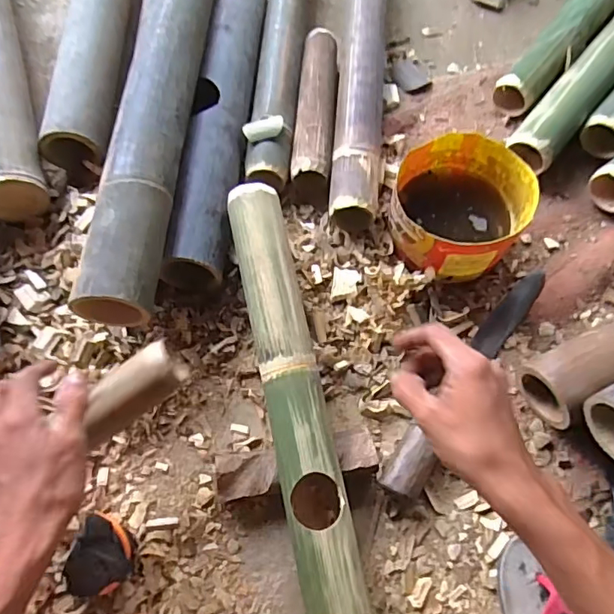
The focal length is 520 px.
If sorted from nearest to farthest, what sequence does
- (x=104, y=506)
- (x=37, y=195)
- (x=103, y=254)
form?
(x=103, y=254) < (x=104, y=506) < (x=37, y=195)

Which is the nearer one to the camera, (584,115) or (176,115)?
(176,115)

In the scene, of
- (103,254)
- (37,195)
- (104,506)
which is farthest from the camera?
(37,195)

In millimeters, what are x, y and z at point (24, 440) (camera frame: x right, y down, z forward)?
(-183, 86, 336)

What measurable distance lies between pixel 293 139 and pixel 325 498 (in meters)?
0.41

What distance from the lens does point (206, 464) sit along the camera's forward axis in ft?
1.83

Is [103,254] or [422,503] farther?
[422,503]

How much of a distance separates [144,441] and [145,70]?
40.4cm

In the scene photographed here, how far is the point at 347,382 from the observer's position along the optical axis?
582mm

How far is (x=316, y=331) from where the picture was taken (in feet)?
1.94

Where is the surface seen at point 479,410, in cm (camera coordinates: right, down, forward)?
(11.0, 6.6, 33.2)

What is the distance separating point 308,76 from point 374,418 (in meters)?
0.43

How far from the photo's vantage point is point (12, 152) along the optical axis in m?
0.58

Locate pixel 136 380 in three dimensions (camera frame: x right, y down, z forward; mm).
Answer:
(-144, 62, 439)

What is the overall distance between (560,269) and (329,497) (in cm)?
38.2

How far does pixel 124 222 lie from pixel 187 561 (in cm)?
34.3

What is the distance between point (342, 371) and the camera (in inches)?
22.97

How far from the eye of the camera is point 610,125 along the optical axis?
2.069ft

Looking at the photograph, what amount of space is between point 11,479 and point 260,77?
21.76 inches

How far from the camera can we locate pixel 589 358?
0.52 m

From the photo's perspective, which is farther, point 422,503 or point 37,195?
point 37,195

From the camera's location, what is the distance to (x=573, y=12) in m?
0.70

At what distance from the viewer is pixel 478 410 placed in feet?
1.09
